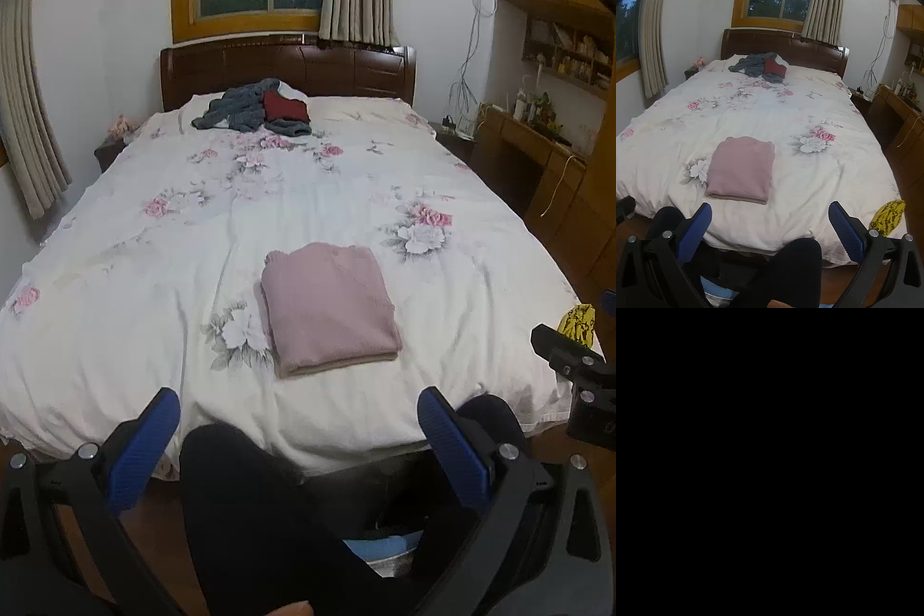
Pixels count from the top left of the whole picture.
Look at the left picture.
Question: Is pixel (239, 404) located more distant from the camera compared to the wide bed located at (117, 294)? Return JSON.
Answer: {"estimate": false}

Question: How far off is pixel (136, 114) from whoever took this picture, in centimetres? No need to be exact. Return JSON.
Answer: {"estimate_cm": 152}

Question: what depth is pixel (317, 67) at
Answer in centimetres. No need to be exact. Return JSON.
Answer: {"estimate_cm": 146}

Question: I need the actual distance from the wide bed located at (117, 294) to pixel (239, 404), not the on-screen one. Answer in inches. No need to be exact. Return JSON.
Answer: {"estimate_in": 15}

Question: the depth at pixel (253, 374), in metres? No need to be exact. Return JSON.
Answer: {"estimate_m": 0.46}

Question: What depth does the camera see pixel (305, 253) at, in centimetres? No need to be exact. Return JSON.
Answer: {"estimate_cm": 56}

